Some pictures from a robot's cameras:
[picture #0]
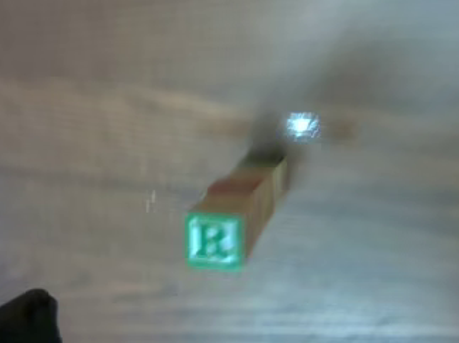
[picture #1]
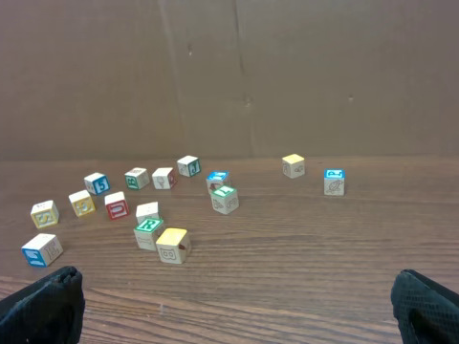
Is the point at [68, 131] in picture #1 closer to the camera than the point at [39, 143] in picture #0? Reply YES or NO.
NO

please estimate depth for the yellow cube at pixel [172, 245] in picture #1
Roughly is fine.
15 inches

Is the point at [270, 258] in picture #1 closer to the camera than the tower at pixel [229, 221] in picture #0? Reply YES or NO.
NO

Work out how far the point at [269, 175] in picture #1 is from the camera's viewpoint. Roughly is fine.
22 inches

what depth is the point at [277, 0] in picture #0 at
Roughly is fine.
12 inches

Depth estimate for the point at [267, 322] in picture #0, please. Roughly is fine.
15 inches

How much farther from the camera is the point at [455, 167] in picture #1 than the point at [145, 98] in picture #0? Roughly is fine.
5 inches

